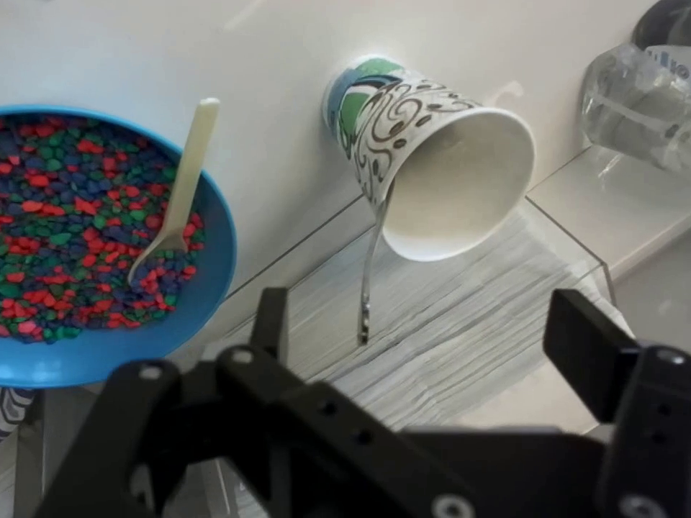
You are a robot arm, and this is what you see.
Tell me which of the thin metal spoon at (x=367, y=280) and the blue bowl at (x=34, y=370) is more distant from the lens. the thin metal spoon
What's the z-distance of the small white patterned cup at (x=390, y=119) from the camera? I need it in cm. 26.1 centimeters
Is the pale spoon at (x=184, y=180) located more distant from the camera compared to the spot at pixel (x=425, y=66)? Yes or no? no
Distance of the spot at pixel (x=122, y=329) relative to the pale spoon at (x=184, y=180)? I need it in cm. 13.1 centimeters
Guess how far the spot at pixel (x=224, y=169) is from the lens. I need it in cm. 33.0 centimeters
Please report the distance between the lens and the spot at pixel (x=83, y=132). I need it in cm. 24.2 centimeters
